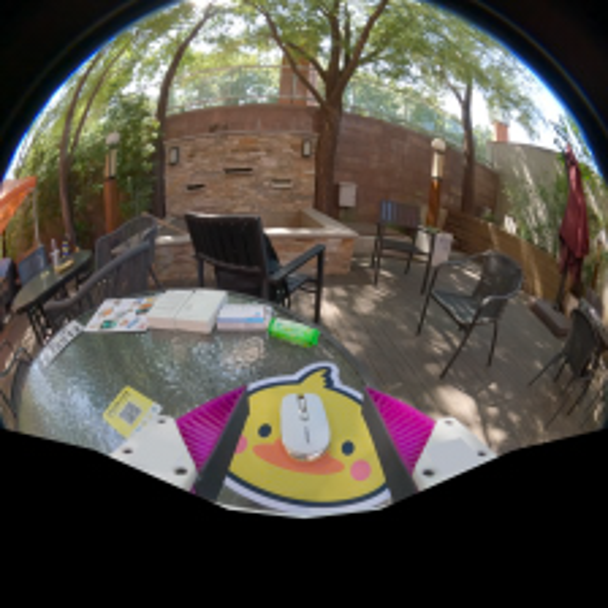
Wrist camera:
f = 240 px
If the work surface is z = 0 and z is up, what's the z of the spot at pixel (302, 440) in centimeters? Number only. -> 2.5
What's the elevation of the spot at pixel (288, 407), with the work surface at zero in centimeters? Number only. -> 1.8
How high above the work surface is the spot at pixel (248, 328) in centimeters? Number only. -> 0.0
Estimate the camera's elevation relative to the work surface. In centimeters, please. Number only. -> 27.3
